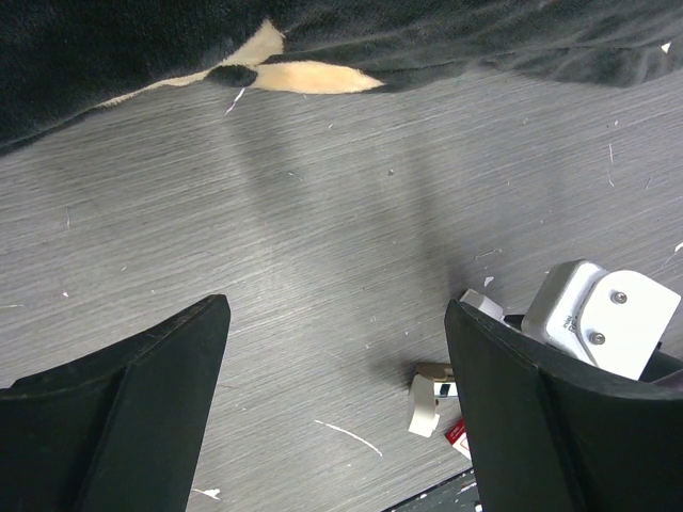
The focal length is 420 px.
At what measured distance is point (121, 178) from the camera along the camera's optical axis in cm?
24.6

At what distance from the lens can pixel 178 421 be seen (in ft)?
0.34

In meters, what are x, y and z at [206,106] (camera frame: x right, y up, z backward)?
(-0.081, 0.091, -0.250)

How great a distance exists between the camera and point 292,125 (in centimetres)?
26.8

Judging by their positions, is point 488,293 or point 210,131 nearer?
point 210,131

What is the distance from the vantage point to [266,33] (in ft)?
0.51

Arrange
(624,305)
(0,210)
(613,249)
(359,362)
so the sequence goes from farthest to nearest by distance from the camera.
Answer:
(613,249) > (359,362) > (0,210) > (624,305)

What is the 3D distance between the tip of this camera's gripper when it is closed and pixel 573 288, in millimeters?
106

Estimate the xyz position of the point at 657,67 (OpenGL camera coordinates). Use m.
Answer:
(0.251, 0.151, -0.329)

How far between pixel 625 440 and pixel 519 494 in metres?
0.04

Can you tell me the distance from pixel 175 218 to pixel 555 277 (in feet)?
0.71

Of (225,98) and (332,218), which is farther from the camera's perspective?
(332,218)

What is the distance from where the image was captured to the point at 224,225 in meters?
0.27

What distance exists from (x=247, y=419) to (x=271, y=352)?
0.189ft

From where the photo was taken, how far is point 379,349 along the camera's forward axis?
0.34 meters

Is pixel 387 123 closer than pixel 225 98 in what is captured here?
No

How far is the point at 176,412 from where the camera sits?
0.338 feet

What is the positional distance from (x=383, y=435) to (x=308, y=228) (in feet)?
0.65

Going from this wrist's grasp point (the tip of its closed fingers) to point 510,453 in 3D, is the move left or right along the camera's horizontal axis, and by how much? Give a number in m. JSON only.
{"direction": "right", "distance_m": 0.040}

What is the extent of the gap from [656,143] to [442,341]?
0.862ft

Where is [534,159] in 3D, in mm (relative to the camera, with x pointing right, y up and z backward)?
(154, 79, -333)

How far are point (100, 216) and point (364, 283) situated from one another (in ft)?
0.59

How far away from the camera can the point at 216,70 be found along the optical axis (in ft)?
0.72

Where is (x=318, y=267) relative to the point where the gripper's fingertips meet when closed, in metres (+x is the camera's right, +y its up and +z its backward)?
(-0.014, 0.010, -0.151)

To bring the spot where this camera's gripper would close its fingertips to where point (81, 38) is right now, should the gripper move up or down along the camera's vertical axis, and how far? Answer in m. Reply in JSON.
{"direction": "up", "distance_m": 0.087}

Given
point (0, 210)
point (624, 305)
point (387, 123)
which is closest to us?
point (624, 305)

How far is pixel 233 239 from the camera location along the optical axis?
0.28 m
